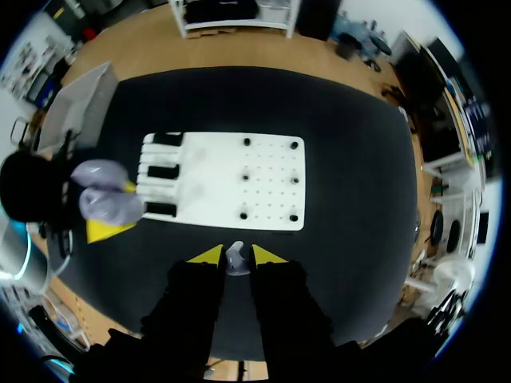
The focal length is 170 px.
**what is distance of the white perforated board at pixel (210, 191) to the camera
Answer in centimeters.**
26.9 cm, roughly.

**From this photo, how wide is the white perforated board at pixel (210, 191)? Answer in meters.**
I'd say 0.158 m.

